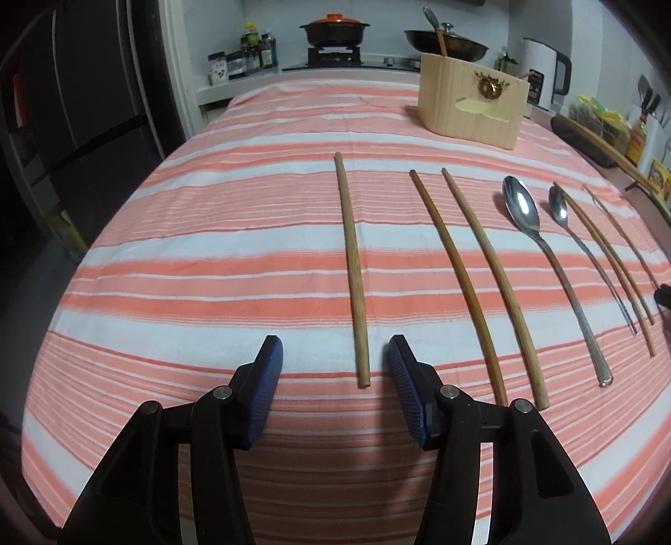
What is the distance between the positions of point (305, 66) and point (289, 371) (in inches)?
35.34

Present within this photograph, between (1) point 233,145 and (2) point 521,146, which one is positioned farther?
(2) point 521,146

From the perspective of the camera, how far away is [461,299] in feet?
0.457

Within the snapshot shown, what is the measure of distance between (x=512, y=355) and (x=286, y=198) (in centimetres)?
20.0

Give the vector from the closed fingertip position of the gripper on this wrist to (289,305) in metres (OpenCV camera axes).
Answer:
(-0.024, -0.019, 0.011)

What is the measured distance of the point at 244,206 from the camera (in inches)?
8.10

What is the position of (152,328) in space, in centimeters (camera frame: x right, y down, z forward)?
(-11.3, 3.2, 13.1)

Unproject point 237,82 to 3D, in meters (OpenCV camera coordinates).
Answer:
(-0.267, -0.545, 0.535)

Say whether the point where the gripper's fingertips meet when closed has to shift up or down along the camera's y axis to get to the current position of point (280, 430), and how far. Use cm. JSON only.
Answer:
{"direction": "down", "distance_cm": 3.3}

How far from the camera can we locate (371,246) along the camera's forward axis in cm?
16.8

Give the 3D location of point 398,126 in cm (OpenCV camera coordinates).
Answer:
(9.6, -22.2, 32.7)

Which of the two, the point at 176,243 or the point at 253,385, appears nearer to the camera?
the point at 253,385

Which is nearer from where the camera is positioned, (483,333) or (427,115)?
(483,333)

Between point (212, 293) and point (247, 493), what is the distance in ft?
0.378

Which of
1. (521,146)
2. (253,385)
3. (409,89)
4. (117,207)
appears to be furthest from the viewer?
(117,207)

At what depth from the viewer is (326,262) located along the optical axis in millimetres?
161

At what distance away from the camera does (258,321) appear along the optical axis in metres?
0.135

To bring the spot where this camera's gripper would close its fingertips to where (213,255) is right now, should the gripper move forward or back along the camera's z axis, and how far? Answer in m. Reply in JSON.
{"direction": "forward", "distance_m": 0.039}

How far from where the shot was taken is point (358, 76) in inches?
20.73

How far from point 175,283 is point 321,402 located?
0.408ft

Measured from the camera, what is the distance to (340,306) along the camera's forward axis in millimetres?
140

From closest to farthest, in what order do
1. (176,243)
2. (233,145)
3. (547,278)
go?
1. (547,278)
2. (176,243)
3. (233,145)

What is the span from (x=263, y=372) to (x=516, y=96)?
1.466 ft

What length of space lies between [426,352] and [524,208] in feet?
0.550

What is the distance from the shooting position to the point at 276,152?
0.890ft

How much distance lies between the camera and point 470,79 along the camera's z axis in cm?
23.9

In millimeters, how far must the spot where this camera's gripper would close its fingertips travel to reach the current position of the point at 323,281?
39
